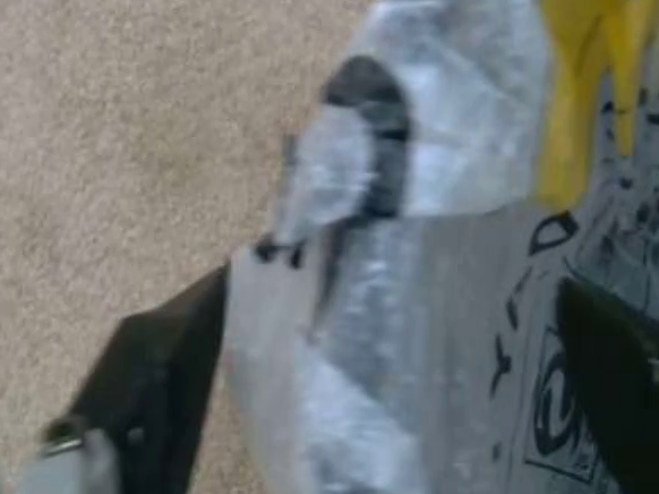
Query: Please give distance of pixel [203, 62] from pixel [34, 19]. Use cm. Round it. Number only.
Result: 14
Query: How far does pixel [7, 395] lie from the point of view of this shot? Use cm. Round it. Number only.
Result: 36
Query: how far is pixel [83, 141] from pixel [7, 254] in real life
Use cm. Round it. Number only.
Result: 8
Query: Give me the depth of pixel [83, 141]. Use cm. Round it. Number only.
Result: 39
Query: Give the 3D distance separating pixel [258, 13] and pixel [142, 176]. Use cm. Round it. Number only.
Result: 11
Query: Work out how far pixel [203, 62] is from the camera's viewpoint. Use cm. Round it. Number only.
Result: 38
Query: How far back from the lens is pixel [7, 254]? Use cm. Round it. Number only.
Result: 38
